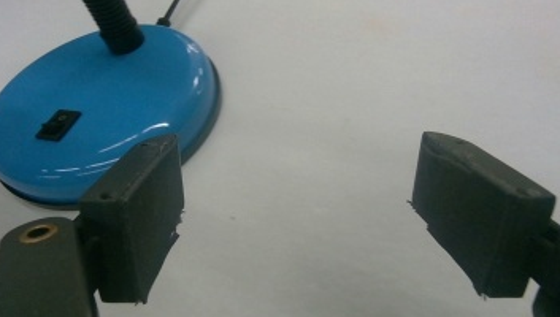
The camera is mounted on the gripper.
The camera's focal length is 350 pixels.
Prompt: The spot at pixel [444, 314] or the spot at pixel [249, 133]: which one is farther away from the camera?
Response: spot at pixel [249, 133]

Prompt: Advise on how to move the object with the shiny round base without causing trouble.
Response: Move it gently and keep it upright, taking care not to pull on the cord at its back or press the switch.

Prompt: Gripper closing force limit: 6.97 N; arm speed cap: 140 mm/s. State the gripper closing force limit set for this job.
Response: The gripper closing force limit is 6.97 N.

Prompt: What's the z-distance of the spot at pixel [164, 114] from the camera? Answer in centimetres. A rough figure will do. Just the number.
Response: 18

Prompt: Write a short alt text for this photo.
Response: Two dark gripper fingers are open over a pale surface, with the round blue base of a lamp-like object at the upper left.

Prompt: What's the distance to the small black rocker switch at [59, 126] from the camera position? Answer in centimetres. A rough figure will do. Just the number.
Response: 18

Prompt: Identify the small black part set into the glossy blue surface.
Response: It looks like a rocker switch.

